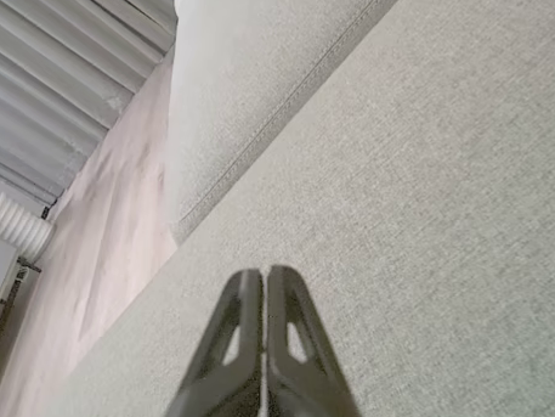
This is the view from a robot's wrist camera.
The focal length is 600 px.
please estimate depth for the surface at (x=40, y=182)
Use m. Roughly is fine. 4.08 m
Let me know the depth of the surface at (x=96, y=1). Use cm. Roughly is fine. 358 cm
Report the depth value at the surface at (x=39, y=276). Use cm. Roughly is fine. 307 cm
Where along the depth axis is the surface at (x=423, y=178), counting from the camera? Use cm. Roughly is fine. 26 cm
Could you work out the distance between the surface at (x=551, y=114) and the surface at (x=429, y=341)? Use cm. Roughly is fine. 9 cm
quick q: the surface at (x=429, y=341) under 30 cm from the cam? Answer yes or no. yes
